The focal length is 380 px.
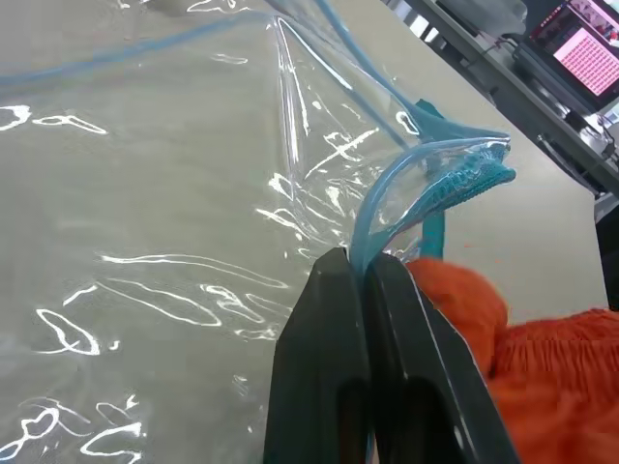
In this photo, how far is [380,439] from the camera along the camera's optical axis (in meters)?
0.064

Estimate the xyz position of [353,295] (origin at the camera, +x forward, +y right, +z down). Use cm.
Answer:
(7.1, 0.8, 1.2)

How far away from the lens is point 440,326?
0.066 m

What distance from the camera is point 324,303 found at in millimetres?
69

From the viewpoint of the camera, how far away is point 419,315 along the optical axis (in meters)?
0.067

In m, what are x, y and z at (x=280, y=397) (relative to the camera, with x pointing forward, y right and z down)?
(0.059, -0.005, 0.026)

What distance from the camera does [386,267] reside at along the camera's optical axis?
78mm

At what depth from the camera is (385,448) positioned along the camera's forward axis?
0.063 meters

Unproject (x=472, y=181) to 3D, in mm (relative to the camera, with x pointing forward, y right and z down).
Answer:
(98, 42, -13)

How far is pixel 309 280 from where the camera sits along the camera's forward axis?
7.7cm

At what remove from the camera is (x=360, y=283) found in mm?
79

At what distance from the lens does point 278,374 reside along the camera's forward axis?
6.2 centimetres
